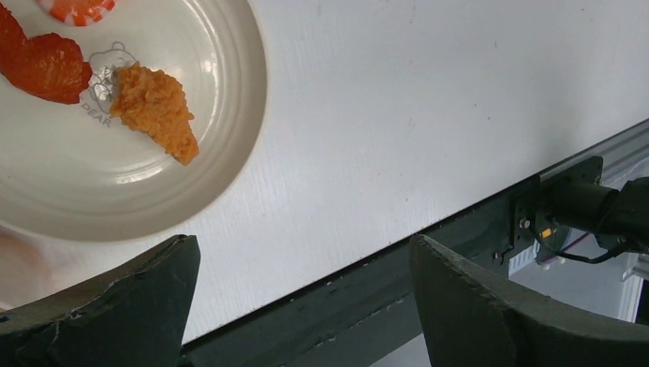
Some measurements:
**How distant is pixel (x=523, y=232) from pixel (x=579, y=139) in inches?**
Taking depth into account, pixel (x=579, y=139) and pixel (x=523, y=232) are 5.8 inches apart.

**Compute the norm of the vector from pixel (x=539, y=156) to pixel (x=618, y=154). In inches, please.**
From pixel (x=539, y=156) to pixel (x=618, y=154) it is 8.1 inches.

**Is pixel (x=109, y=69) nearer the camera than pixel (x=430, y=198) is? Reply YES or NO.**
YES.

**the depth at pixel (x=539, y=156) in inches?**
Pixel (x=539, y=156) sits 20.3 inches from the camera.

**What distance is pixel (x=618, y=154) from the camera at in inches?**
The distance between the lens and pixel (x=618, y=154) is 24.6 inches.

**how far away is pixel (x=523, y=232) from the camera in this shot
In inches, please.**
The distance from the camera to pixel (x=523, y=232) is 21.0 inches.

